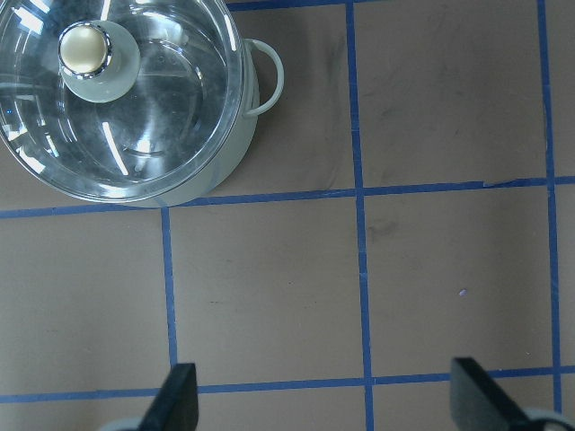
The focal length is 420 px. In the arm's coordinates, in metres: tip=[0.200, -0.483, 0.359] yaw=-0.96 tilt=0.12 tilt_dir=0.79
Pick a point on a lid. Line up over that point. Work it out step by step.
Lid: at (128, 148)
Going straight down, the gripper lands at: (306, 268)
Error right in the picture ≈ -0.194 m
Error up in the picture ≈ 0.141 m
Picture right, in the arm's axes = (cos(yaw), sin(yaw)) = (cos(-0.96), sin(-0.96)) = (0.574, -0.819)
Picture up, in the arm's axes = (-sin(yaw), cos(yaw)) = (0.819, 0.574)
Move = error right · picture right + error up · picture up = -0.194 · (0.574, -0.819) + 0.141 · (0.819, 0.574) = (0.004, 0.240) m
New position = tip + move = (0.200, -0.483) + (0.004, 0.240) = (0.204, -0.243) m
Distance to move = √(0.004² + 0.240²) = 0.240 m
Lined up before moving (within 0.02 m)? 0.240 ≥ 0.02, so no
